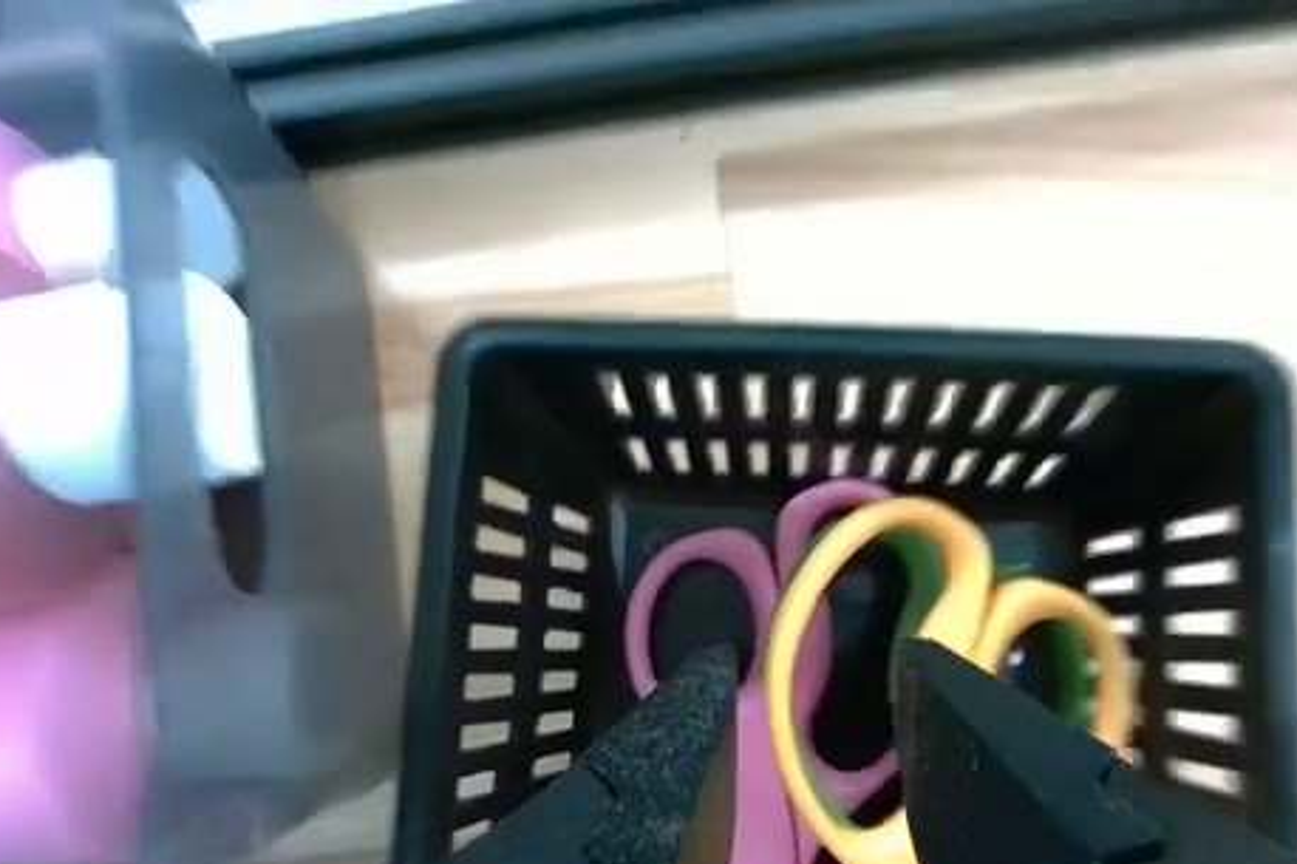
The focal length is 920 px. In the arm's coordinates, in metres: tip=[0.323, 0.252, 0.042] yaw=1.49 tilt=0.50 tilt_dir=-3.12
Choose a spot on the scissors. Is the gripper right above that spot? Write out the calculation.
Scissors: pixel (972, 613)
Where the gripper would land: (812, 675)
Offset right in the image ≈ 0.023 m
Offset up in the image ≈ 0.009 m
Image right, in the arm's axes = (cos(yaw), sin(yaw)) = (cos(1.49), sin(1.49)) = (0.081, 0.997)
Image up, in the arm's axes = (-sin(yaw), cos(yaw)) = (-0.997, 0.081)
Move = offset right × image right + offset up × image up = 0.023 × (0.081, 0.997) + 0.009 × (-0.997, 0.081) = (-0.007, 0.024) m
Target = tip + move = (0.323, 0.252) + (-0.007, 0.024) = (0.316, 0.276) m
Length of the move = √((-0.007)² + 0.024²) = 0.025 m
Lined up (within 0.02 m)? 0.025 ≥ 0.02, so no
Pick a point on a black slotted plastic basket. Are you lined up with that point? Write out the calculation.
Black slotted plastic basket: pixel (632, 434)
Where the gripper would land: (812, 675)
Offset right in the image ≈ -0.028 m
Offset up in the image ≈ 0.038 m
Image right, in the arm's axes = (cos(yaw), sin(yaw)) = (cos(1.49), sin(1.49)) = (0.081, 0.997)
Image up, in the arm's axes = (-sin(yaw), cos(yaw)) = (-0.997, 0.081)
Move = offset right × image right + offset up × image up = -0.028 × (0.081, 0.997) + 0.038 × (-0.997, 0.081) = (-0.040, -0.025) m
Target = tip + move = (0.323, 0.252) + (-0.040, -0.025) = (0.283, 0.227) m
Length of the move = √((-0.040)² + (-0.025)²) = 0.047 m
Lined up (within 0.02 m)? 0.047 ≥ 0.02, so no
